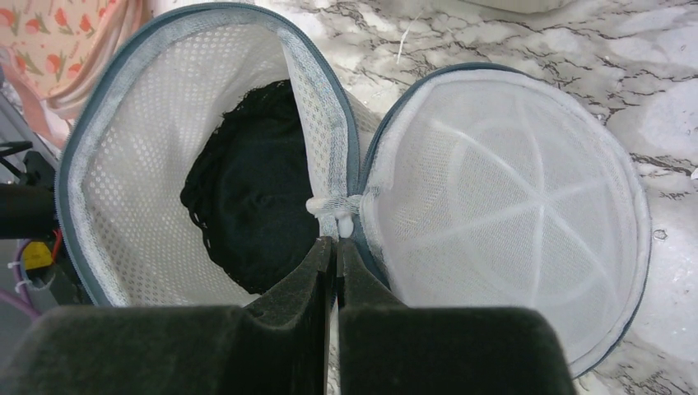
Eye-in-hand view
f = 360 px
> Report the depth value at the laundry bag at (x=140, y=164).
Close to 0.201m.
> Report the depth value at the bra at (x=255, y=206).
Close to 0.232m.
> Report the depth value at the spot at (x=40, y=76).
Close to 0.415m.
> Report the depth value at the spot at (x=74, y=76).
Close to 0.386m.
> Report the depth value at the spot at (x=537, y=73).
Close to 0.222m.
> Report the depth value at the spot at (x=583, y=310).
Close to 0.185m.
